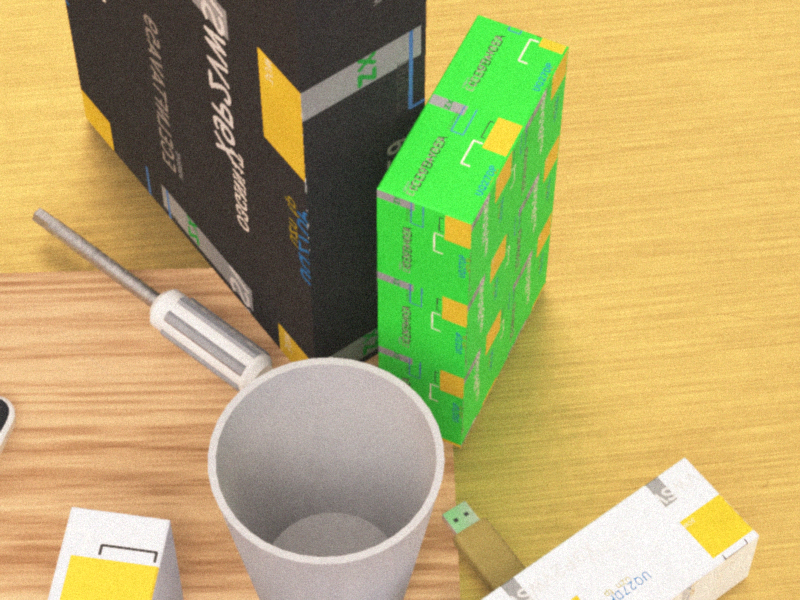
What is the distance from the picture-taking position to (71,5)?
103.1 centimetres

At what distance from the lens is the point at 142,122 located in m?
1.033

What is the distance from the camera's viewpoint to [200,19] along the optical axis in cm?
89.7

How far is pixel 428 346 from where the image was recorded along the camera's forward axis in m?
0.952

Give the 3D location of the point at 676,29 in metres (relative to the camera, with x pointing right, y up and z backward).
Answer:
(0.135, 0.132, -1.140)

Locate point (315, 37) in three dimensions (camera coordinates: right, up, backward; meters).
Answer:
(-0.030, 0.093, -0.828)

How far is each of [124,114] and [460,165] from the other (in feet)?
0.740

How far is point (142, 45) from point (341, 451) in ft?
0.622

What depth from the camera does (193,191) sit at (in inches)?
40.24

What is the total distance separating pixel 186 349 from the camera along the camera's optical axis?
1023mm

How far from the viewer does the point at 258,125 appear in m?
0.904

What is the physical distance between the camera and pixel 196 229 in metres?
1.048

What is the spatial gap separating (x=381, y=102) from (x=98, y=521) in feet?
0.633

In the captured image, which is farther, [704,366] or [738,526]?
[704,366]

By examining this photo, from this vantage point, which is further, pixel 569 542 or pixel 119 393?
pixel 119 393

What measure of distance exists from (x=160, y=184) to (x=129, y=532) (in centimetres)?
22.2

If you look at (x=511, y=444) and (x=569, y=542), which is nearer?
(x=569, y=542)

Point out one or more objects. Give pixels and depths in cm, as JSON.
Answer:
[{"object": "screwdriver", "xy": [176, 315], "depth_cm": 102.2}, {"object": "box", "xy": [470, 220], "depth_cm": 86.8}]
